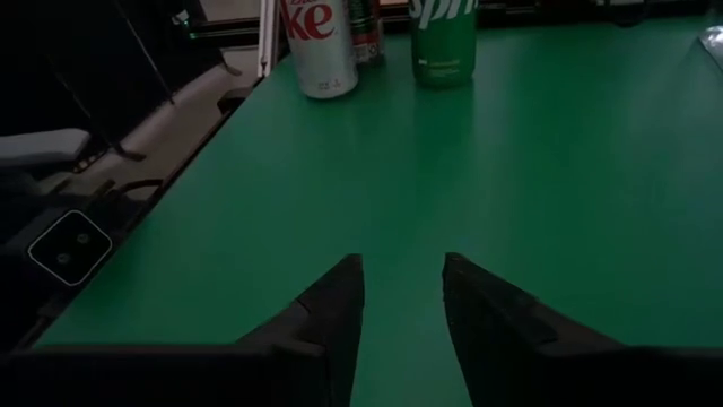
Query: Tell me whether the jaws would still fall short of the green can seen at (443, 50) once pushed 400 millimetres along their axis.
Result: no
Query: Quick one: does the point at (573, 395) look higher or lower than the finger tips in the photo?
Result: lower
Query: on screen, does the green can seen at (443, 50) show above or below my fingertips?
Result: above
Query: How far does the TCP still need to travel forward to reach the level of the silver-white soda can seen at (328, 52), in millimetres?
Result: 299 millimetres
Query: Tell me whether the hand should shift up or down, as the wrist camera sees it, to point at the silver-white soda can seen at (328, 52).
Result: up
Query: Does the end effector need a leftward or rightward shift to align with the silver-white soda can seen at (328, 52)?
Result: left
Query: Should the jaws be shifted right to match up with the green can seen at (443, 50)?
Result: yes
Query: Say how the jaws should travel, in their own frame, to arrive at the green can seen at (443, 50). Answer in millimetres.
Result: right 66 millimetres, up 72 millimetres and forward 293 millimetres
